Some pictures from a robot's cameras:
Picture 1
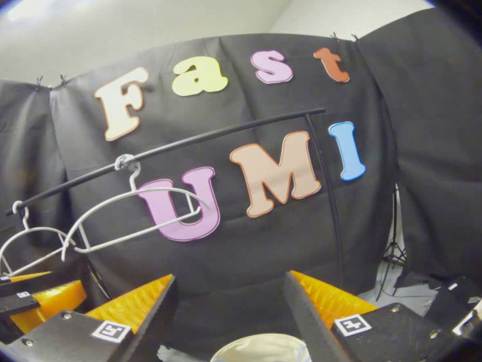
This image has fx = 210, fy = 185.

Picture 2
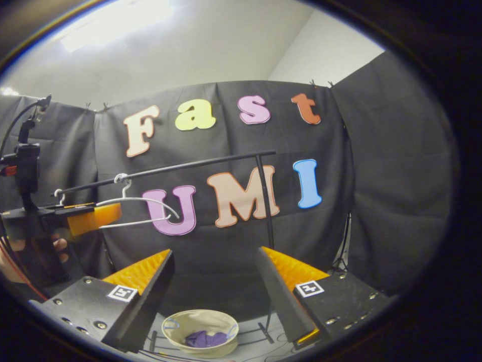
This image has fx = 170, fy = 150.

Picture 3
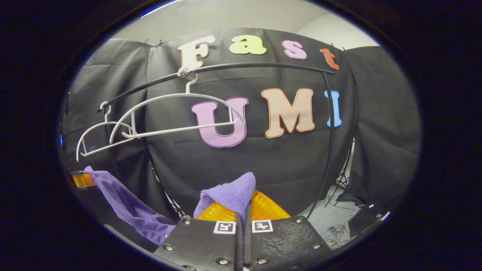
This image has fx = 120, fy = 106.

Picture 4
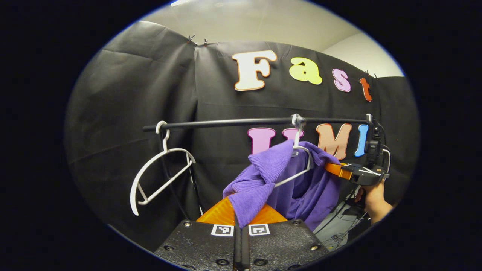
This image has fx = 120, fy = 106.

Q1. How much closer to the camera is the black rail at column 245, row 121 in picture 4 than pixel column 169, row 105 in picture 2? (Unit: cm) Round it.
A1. 59

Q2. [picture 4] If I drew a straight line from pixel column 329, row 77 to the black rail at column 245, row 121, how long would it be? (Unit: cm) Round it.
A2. 78

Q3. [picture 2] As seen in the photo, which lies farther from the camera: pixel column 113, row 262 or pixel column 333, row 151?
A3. pixel column 333, row 151

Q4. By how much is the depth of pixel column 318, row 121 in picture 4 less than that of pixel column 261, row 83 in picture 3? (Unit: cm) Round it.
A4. 33

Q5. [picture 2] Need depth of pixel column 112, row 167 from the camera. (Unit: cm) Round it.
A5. 73

